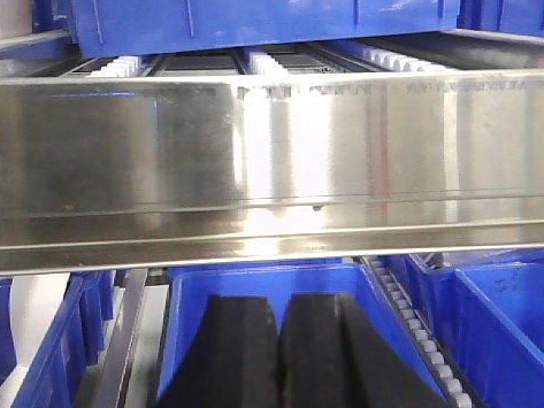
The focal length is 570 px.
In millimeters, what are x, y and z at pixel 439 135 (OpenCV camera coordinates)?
(82, -34, 282)

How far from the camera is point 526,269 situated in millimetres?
935

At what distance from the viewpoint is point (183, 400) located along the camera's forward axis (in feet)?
0.273

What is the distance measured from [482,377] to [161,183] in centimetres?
74.3

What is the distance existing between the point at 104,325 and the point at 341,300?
2.711ft

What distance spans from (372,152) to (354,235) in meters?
0.047

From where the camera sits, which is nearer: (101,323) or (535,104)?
(535,104)

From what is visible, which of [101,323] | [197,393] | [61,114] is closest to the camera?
[197,393]

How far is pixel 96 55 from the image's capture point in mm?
626

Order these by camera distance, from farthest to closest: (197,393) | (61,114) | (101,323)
(101,323) → (61,114) → (197,393)

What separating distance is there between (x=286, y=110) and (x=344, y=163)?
40 mm

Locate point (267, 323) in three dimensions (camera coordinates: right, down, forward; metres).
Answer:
(-0.001, 0.022, 0.105)

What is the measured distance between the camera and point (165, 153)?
26.6 cm

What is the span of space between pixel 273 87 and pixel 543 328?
85.6 cm

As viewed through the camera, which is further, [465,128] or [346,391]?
[465,128]

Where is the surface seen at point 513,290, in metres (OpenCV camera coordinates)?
(0.389, 0.139, 0.938)

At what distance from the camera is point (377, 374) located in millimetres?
87

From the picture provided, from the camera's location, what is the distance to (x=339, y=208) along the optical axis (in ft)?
0.959

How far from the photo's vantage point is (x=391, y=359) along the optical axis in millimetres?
91

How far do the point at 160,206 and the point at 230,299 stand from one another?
0.170 metres

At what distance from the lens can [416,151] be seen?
28.4 centimetres

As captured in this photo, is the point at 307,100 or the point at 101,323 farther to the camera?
the point at 101,323

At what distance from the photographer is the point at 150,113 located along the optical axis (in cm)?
25.9
